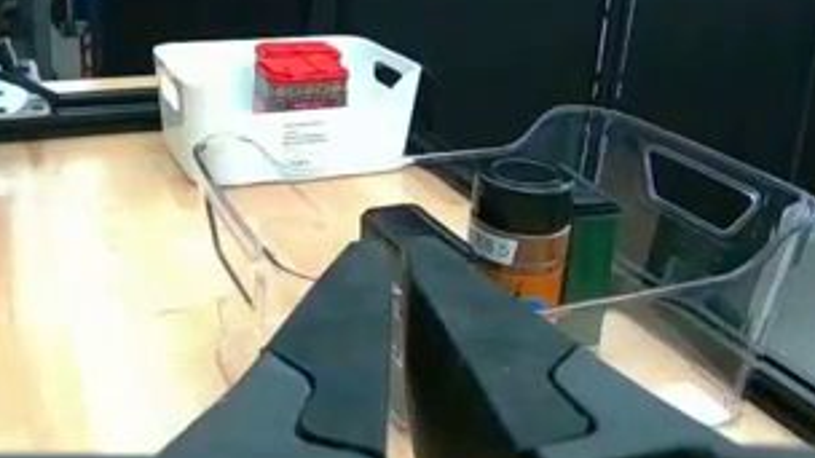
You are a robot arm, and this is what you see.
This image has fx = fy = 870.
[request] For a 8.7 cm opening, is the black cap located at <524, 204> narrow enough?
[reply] Yes
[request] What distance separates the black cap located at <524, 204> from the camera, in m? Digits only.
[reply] 0.372
